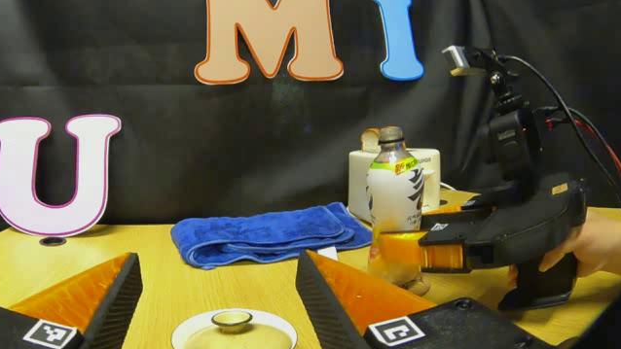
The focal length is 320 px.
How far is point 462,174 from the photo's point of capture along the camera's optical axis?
96.2 cm

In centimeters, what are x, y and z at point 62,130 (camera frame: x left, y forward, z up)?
(48.8, 47.2, 8.5)

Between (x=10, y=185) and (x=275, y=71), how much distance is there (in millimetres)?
626

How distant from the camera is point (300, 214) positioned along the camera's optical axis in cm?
60.0

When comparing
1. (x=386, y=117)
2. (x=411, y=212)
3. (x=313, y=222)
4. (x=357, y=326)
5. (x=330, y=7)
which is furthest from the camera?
(x=386, y=117)

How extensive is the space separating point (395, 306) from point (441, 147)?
0.865 metres

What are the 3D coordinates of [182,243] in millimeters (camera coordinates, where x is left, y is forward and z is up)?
(187, 439, -126)

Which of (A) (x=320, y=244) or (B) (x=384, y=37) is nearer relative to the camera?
(A) (x=320, y=244)

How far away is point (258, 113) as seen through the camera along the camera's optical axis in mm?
630

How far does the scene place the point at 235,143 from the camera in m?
0.627

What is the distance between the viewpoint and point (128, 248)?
451mm

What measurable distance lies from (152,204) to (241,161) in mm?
217

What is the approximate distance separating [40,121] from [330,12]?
0.711 meters

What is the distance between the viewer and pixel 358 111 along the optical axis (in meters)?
0.735

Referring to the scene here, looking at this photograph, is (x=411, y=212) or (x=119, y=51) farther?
(x=119, y=51)

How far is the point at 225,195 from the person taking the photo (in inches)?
25.61

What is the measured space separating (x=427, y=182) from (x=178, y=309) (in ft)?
1.430

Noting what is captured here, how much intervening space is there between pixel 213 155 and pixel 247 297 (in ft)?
1.231

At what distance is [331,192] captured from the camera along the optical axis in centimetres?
75.6

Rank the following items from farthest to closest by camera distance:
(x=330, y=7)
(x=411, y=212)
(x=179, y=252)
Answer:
(x=330, y=7)
(x=179, y=252)
(x=411, y=212)

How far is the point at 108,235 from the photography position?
49.7cm

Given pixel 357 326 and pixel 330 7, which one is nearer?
pixel 357 326

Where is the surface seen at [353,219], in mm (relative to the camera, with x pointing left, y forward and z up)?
(-87, 599, -99)
